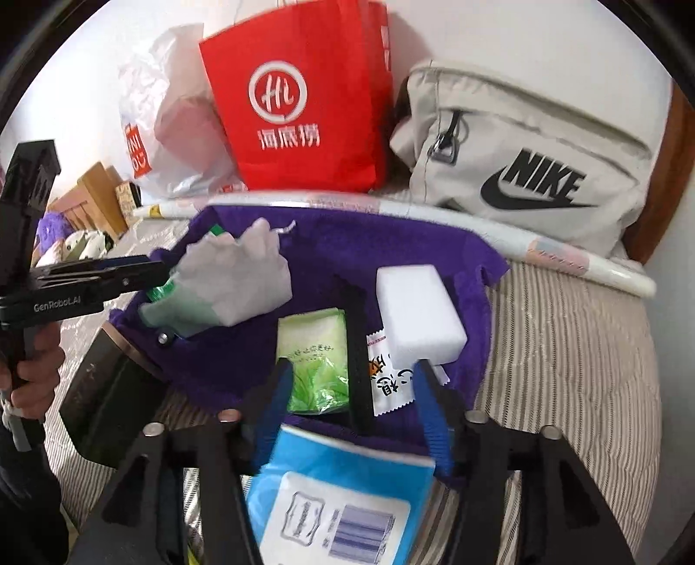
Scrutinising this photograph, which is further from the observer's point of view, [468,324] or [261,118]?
[261,118]

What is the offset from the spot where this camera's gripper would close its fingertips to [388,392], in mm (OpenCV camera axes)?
(23, 31, 47)

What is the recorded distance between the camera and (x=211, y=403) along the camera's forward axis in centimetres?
16.0

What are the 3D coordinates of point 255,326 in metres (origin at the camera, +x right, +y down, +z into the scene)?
(-0.088, 0.028, 0.230)

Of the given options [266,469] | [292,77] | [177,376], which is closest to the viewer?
[266,469]

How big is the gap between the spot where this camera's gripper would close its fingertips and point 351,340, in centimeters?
5.6

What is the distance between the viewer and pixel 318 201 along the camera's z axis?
0.286 metres

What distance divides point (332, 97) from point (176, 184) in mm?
289

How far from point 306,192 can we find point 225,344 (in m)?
0.198

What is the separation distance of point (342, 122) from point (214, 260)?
0.688 feet

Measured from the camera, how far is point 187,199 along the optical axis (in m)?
0.351

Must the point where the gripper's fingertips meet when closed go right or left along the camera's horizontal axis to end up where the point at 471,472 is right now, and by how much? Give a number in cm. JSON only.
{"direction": "right", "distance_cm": 3.0}

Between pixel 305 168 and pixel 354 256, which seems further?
pixel 305 168

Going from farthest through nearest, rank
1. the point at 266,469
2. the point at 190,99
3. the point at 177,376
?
the point at 190,99
the point at 177,376
the point at 266,469

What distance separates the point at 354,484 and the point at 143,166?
1.648ft

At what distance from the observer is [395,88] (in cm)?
28.5

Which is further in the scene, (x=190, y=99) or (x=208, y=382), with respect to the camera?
(x=190, y=99)

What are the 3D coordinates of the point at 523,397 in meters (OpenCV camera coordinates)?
(0.136, 0.081, 0.170)

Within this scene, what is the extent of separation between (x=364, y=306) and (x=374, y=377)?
2.65 inches

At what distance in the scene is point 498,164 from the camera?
0.710 ft

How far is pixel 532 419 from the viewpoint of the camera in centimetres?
15.8

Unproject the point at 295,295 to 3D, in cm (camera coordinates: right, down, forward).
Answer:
(-5.4, 0.0, 24.8)

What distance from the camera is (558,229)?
219 mm

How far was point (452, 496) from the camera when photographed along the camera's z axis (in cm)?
13.5

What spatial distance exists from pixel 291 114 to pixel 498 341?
0.336 m

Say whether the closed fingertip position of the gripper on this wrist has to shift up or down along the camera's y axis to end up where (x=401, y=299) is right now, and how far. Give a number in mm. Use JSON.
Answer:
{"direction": "up", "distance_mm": 34}

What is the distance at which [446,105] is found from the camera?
0.218 meters
